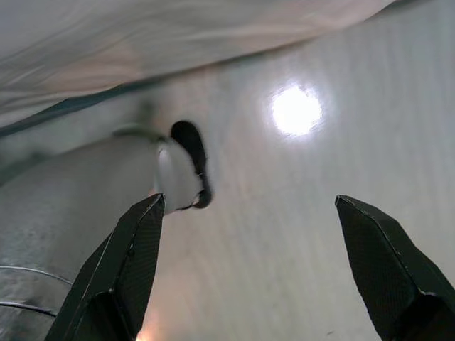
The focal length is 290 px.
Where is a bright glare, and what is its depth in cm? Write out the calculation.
Position in the image: (296, 111)
Edges: (274, 124), (318, 99)
Size in the image = sqrt((318 - 274)^2 + (124 - 99)^2) = 51 px
Physical size: about 10.3 cm
Distance = focal length * physical size / size in the image = 290 * 10.3 / 51 = 58.6 cm
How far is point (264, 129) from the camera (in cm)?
61.3
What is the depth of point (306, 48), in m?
0.583
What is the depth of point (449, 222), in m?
0.612
